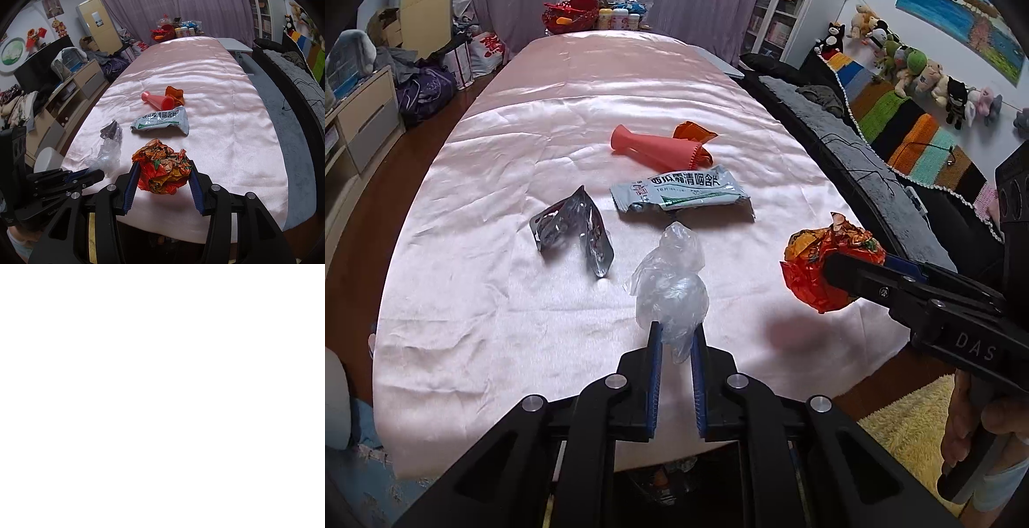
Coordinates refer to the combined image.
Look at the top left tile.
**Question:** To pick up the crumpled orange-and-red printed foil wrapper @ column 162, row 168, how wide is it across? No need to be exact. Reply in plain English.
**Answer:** Best guess: 2 in.

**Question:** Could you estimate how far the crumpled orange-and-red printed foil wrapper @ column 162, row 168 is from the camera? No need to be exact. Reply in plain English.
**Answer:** Its depth is about 4 in.

